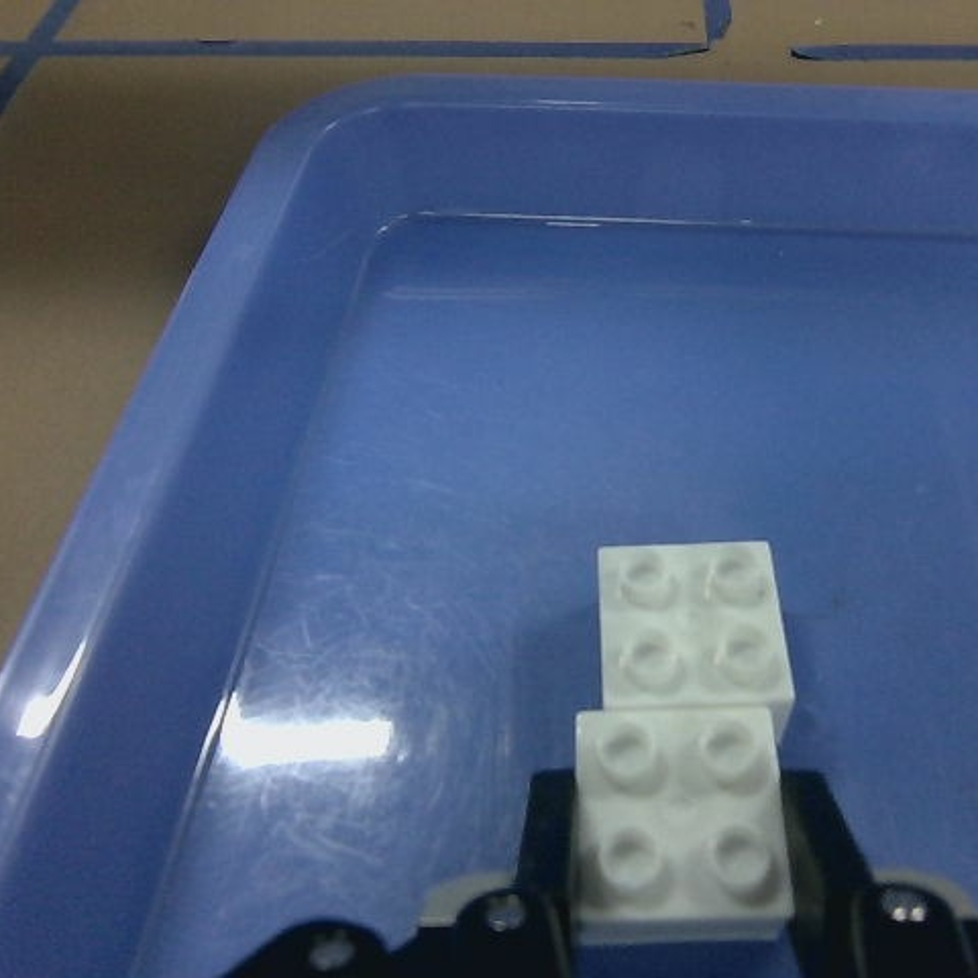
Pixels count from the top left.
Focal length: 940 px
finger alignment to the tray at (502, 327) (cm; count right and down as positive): (-3.9, -9.2)
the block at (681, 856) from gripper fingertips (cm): 1.9
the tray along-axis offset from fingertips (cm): 8.8
